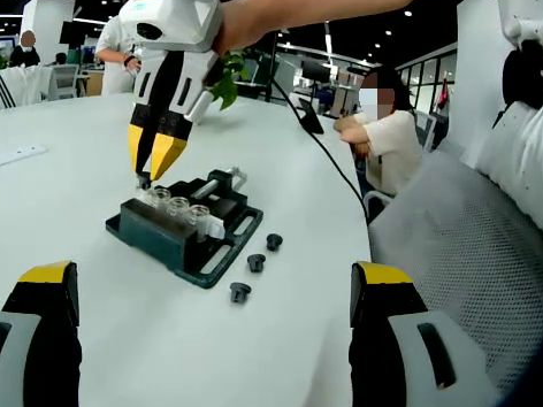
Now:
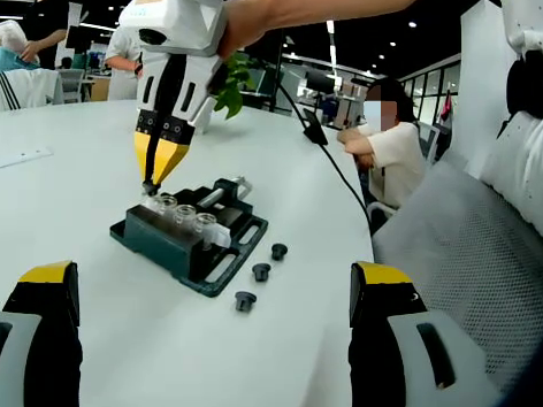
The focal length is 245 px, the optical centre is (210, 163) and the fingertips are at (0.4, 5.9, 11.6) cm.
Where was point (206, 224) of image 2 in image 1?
[199, 216]
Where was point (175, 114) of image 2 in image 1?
[172, 108]
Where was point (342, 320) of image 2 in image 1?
[342, 316]
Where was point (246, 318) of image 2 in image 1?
[242, 310]
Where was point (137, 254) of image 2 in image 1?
[132, 248]
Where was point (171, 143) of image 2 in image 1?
[168, 136]
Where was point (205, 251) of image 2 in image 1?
[199, 242]
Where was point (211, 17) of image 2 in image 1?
[205, 13]
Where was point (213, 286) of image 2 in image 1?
[208, 278]
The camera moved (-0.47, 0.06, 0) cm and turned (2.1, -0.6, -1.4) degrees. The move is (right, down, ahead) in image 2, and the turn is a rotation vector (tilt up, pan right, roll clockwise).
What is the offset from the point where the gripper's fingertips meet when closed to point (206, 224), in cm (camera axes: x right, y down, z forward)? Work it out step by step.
Match in image 1: (199, 216)
Lens distortion: small
Without the rotation = (199, 216) rotated by (-2.1, 0.6, 1.4) degrees = (200, 225)
Disparity in x = 200 - 206 = -6 px, too small to triangulate
Depth by eye ~ 21.4 cm
Right of the camera ~ -0.4 cm
Down from the camera ~ 5.5 cm
Offset = (right, down, depth) - fingertips = (-0.4, 5.5, 21.4) - (0.4, 5.9, 11.6) = (-0.8, -0.4, 9.8) cm
Would closing now pinch that exact spot? no
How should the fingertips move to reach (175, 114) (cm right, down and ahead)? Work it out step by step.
Match in image 1: (172, 108)
Lens distortion: small
Without the rotation = (172, 108) rotated by (-2.1, 0.6, 1.4) degrees = (176, 117)
Disparity in y = 117 - 114 = 3 px, too small to triangulate
Depth by eye ~ 21.3 cm
Right of the camera ~ -3.2 cm
Down from the camera ~ -4.3 cm
Offset = (right, down, depth) - fingertips = (-3.2, -4.3, 21.3) - (0.4, 5.9, 11.6) = (-3.6, -10.2, 9.7) cm
Would closing now pinch that exact spot? no
